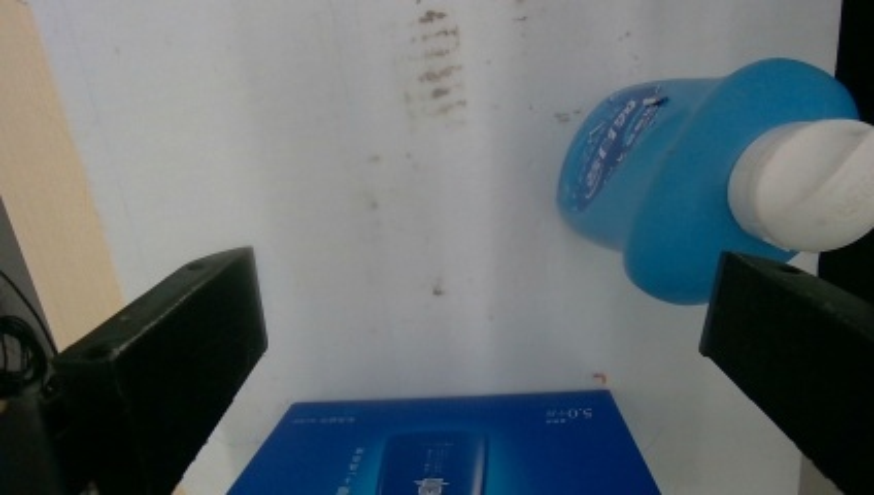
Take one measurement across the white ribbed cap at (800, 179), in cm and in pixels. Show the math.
Actual size ≈ 3.2 cm
Edge pixels: (800, 122), (800, 250)
Apparent size = 250 − 122 = 128 px
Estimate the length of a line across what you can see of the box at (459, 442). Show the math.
Actual size ≈ 24.2 cm
Edge pixels: (266, 442), (633, 442)
Apparent size = 633 − 266 = 367 px
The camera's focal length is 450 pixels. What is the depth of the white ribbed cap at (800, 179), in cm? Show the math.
Depth = focal length × actual size ÷ apparent size = 450 × 3.2 ÷ 128 = 11.2 cm
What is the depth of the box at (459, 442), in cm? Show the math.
Depth = focal length × actual size ÷ apparent size = 450 × 24.2 ÷ 367 = 29.7 cm
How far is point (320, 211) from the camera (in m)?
0.32
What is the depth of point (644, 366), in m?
0.32
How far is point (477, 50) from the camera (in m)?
0.28
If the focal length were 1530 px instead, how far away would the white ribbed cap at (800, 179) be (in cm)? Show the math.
Depth = focal length × actual size ÷ apparent size = 1530 × 3.2 ÷ 128 = 38.2 cm
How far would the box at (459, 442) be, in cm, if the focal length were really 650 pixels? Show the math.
Depth = focal length × actual size ÷ apparent size = 650 × 24.2 ÷ 367 = 42.9 cm
